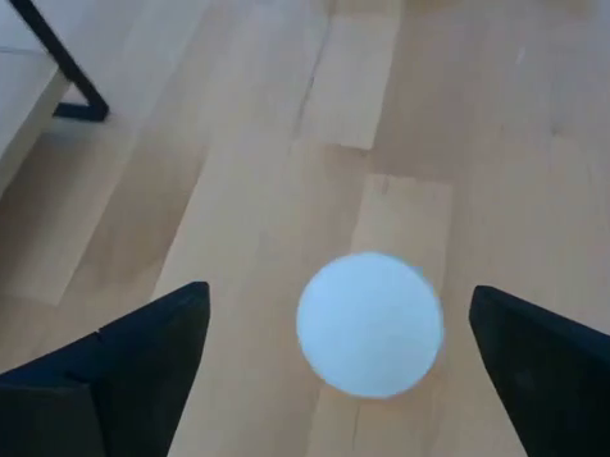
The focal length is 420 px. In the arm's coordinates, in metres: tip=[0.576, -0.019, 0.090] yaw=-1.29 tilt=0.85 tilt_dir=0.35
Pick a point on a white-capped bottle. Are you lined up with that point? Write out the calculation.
White-capped bottle: at (370, 323)
Spot straight below the gripper: (342, 328)
Gap right in the image ≈ 0.009 m
Gap up in the image ≈ 0.002 m
Image right, in the arm's axes = (cos(yaw), sin(yaw)) = (cos(-1.29), sin(-1.29)) = (0.277, -0.961)
Image up, in the arm's axes = (-sin(yaw), cos(yaw)) = (0.961, 0.277)
Move = gap right * image right + gap up * image up = 0.009 * (0.277, -0.961) + 0.002 * (0.961, 0.277) = (0.004, -0.008) m
New position = tip + move = (0.576, -0.019) + (0.004, -0.008) = (0.580, -0.027) m
Distance to move = sqrt(0.004^2 + (-0.008)^2) = 0.009 m
Lined up (within 0.02 m)? 0.009 < 0.02, so yes
